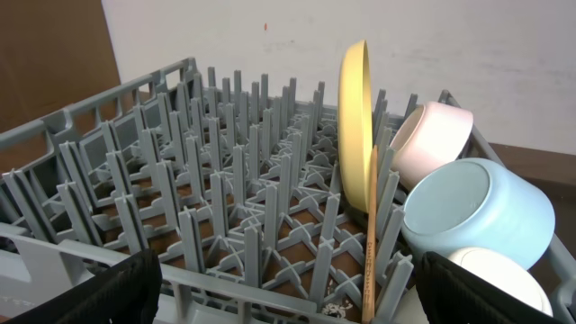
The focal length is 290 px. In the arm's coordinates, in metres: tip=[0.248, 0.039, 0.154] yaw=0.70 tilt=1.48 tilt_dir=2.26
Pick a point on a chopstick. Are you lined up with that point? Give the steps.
Chopstick: pixel (369, 243)
Where the gripper would land, going straight down: below the image
Error right in the image ≈ 0.081 m
Error up in the image ≈ 0.123 m
Image right, in the arm's axes = (cos(yaw), sin(yaw)) = (cos(0.70), sin(0.70)) = (0.765, 0.644)
Image up, in the arm's axes = (-sin(yaw), cos(yaw)) = (-0.644, 0.765)
Move = error right × image right + error up × image up = 0.081 × (0.765, 0.644) + 0.123 × (-0.644, 0.765) = (-0.017, 0.146) m
Goal = tip + move = (0.248, 0.039) + (-0.017, 0.146) = (0.231, 0.185) m
Distance to move = √((-0.017)² + 0.146²) = 0.147 m
Lined up (within 0.02 m)? 0.147 ≥ 0.02, so no
